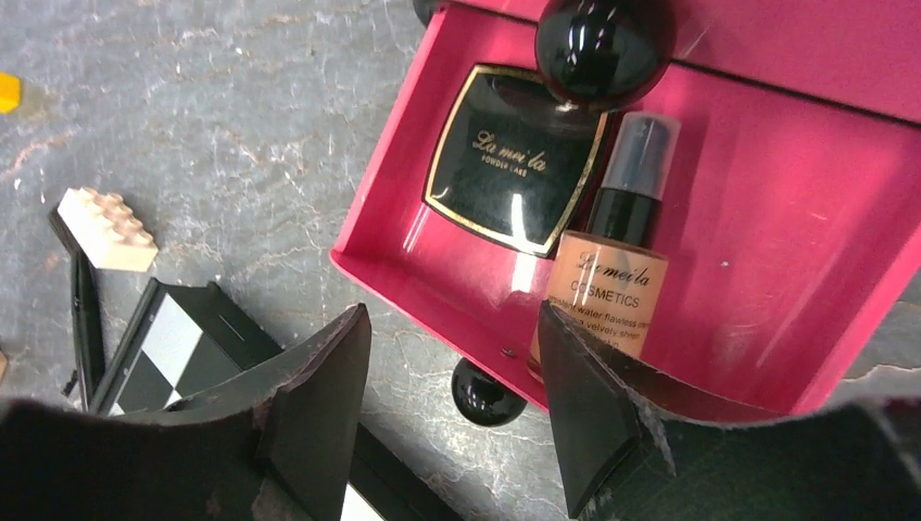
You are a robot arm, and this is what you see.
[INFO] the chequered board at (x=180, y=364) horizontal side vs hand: left
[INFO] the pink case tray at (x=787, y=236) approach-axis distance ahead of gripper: 0.9 in
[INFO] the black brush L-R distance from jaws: left 10.3 in
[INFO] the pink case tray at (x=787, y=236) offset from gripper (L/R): right 4.4 in
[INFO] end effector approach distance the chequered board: 1.1 in
